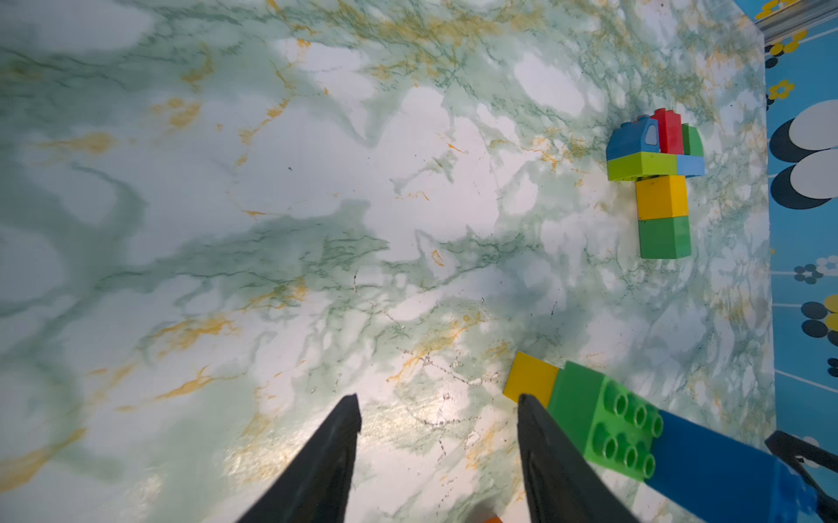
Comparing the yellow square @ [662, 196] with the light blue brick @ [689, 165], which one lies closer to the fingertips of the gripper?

The yellow square.

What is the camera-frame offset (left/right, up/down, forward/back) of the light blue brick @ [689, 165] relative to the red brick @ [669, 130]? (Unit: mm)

Right 37 millimetres, down 27 millimetres, forward 19 millimetres.

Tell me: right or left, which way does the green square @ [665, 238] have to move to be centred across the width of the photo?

Left.

